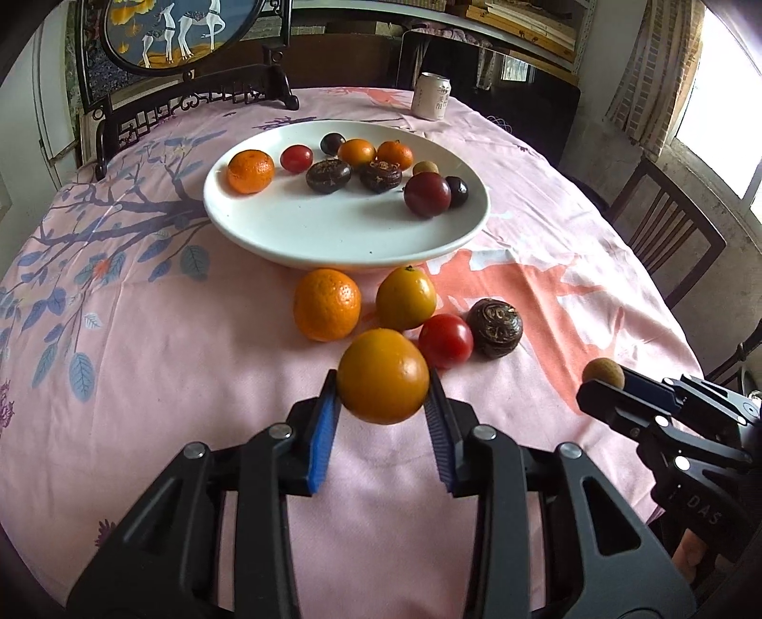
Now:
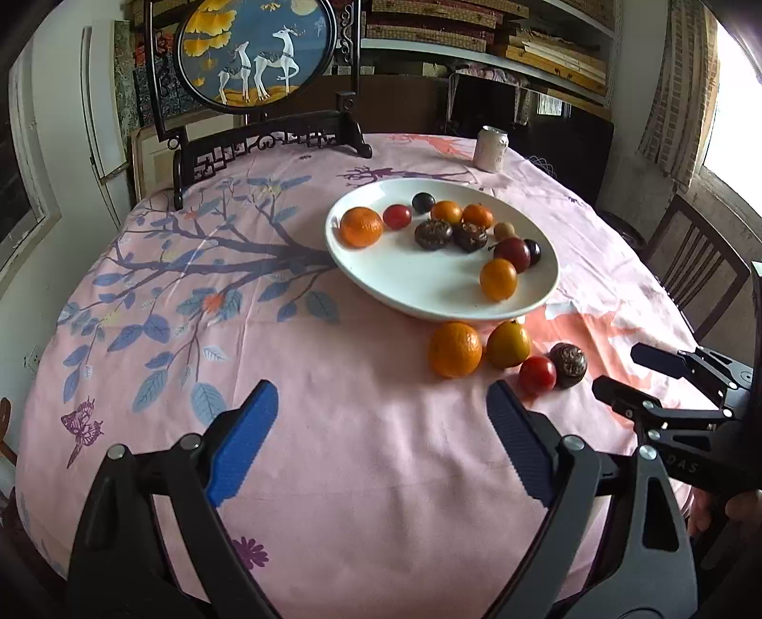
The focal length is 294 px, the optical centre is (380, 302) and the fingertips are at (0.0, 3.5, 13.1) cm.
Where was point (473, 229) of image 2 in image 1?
[383, 167]
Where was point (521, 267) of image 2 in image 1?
[438, 207]
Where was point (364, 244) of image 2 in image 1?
[250, 190]
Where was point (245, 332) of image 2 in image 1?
[120, 295]
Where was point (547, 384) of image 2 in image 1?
[459, 352]
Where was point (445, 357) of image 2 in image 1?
[302, 313]
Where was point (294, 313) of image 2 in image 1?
[166, 271]
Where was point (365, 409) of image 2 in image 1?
[217, 380]
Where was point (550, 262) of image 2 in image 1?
[478, 202]
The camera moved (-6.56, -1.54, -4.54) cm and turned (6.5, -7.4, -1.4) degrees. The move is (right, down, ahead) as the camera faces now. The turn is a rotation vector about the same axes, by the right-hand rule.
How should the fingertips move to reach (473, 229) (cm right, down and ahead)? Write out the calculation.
In image 1: (383, 167)
Lens distortion: too large to triangulate
Depth by eye ~ 31.4 cm
Right of the camera ~ 10.5 cm
Down from the camera ~ -8.2 cm
Offset = (right, down, depth) - fingertips = (10.5, -8.2, 31.4) - (0.0, 3.5, 13.1) = (10.5, -11.7, 18.3) cm
Between the fingers? no
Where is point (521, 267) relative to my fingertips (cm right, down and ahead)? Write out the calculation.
In image 1: (438, 207)
Lens distortion: too large to triangulate
Depth by eye ~ 27.7 cm
Right of the camera ~ 14.5 cm
Down from the camera ~ -3.6 cm
Offset = (right, down, depth) - fingertips = (14.5, -3.6, 27.7) - (0.0, 3.5, 13.1) = (14.5, -7.1, 14.6) cm
Between the fingers? no
